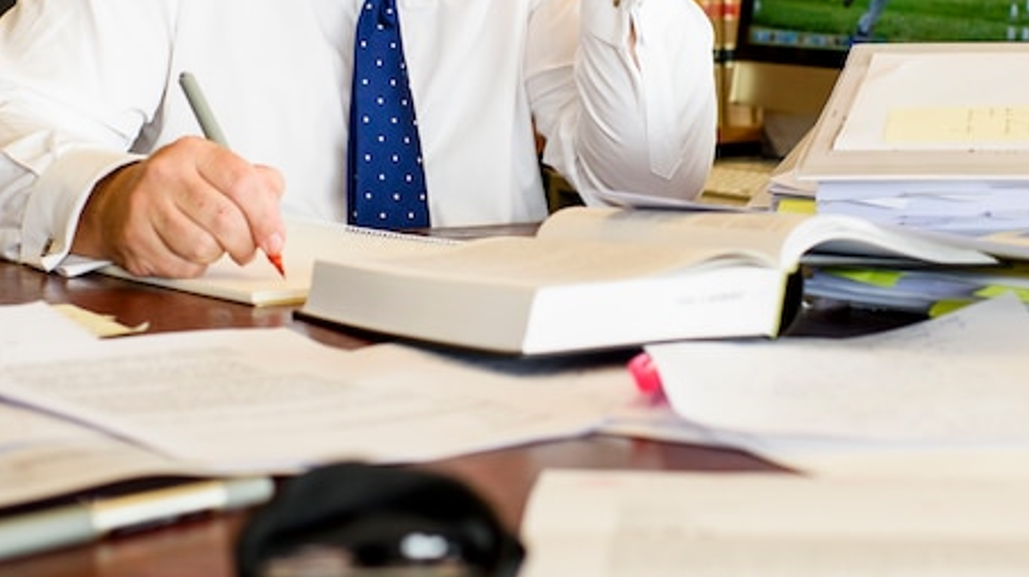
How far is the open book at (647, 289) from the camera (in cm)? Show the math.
Edges: (301, 311), (989, 255)
Physical size: about 35.9 cm
Size in the image = sqrt((989 - 301)^2 + (311 - 255)^2) = 690 px
Focal length: about 1890 px
Depth = focal length * physical size / size in the image = 1890 * 35.9 / 690 = 98.3 cm
